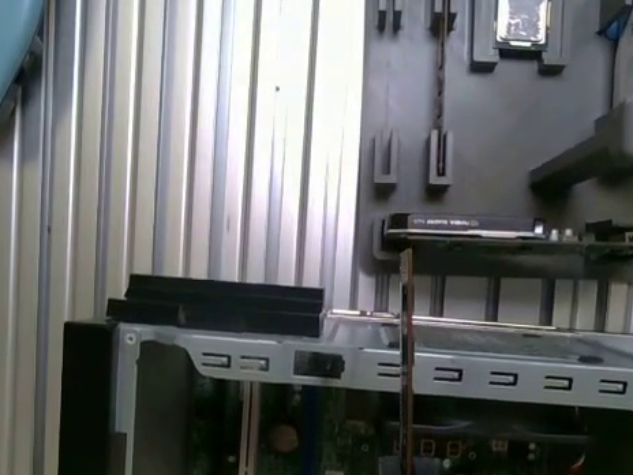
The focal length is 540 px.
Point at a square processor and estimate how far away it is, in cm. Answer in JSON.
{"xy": [523, 11], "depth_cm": 35.3}
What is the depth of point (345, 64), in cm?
37.0
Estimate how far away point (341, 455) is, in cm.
37.4
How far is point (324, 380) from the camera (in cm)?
21.1
